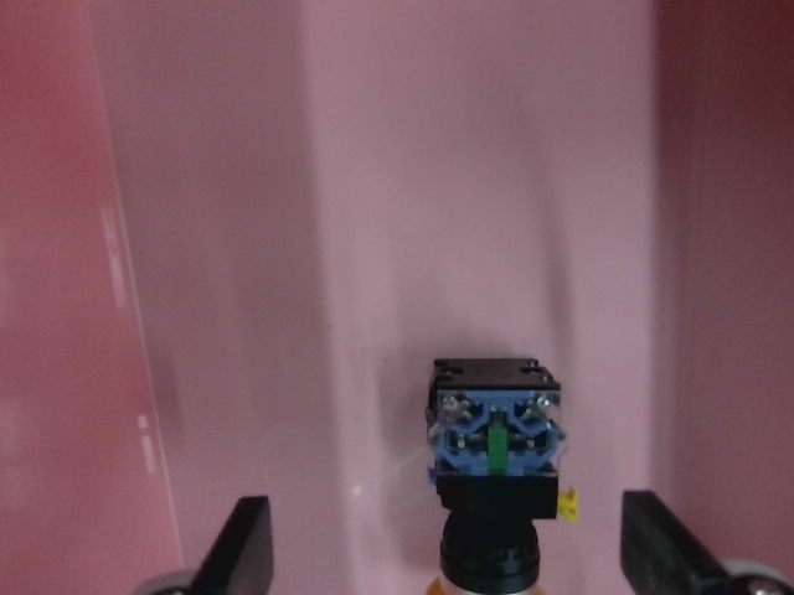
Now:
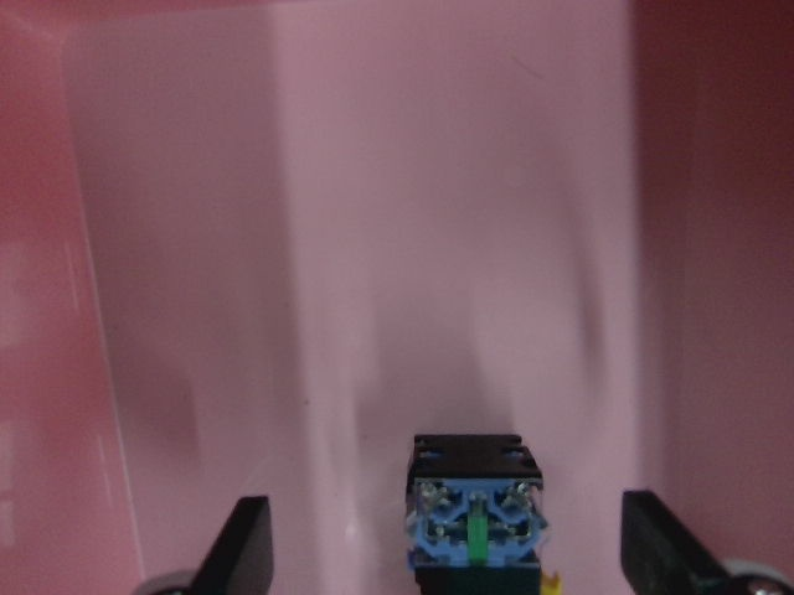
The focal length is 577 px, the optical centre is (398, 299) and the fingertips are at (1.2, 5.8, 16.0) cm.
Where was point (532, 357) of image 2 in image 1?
[549, 282]
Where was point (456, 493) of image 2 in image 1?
[477, 405]
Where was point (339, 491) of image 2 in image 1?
[361, 412]
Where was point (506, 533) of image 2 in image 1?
[525, 445]
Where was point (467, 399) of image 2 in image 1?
[484, 324]
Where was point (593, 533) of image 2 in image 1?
[606, 454]
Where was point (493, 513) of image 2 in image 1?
[512, 425]
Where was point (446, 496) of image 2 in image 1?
[467, 408]
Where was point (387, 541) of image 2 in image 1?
[408, 463]
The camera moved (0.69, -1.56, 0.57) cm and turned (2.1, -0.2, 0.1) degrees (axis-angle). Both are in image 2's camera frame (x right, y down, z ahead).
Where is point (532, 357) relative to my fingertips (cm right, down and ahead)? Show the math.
Match in image 1: (549, 282)
Lens distortion: small
Without the rotation = (549, 282) rotated by (-2.1, 0.2, -0.1) degrees = (551, 303)
Parallax in y = 303 - 357 = -54 px
Pixels from centre = 303 - 299 = 4 px
Depth = (focal length · move down - pixels from centre · move ahead) / parallax = (577 · (-1.56) - 4 · 0.57) / (-54) = (-900.12 - 2.28) / (-54) = -902.4 / (-54) = 16.7 cm
Right of the camera = (x - centre x) · depth / focal length = (532 - 398) · 16.7 / 577 = 3.9 cm
Down from the camera = (y - centre y) · depth / focal length = (357 - 299) · 16.7 / 577 = 1.7 cm
Offset = (right, down, depth) - fingertips = (3.9, 1.7, 16.7) - (1.2, 5.8, 16.0) = (2.7, -4.1, 0.7) cm
Between the fingers? no
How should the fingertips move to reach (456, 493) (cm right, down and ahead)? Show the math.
Match in image 1: (477, 405)
Lens distortion: small
Without the rotation = (477, 405) rotated by (-2.1, 0.2, -0.1) degrees = (480, 427)
Parallax in y = 427 - 493 = -66 px
Pixels from centre = 427 - 299 = 128 px
Depth = (focal length · move down - pixels from centre · move ahead) / parallax = (577 · (-1.56) - 128 · 0.57) / (-66) = (-900.12 - 72.96) / (-66) = -973.08 / (-66) = 14.7 cm
Right of the camera = (x - centre x) · depth / focal length = (456 - 398) · 14.7 / 577 = 1.5 cm
Down from the camera = (y - centre y) · depth / focal length = (493 - 299) · 14.7 / 577 = 4.9 cm
Offset = (right, down, depth) - fingertips = (1.5, 4.9, 14.7) - (1.2, 5.8, 16.0) = (0.3, -0.9, -1.3) cm
Between the fingers? yes
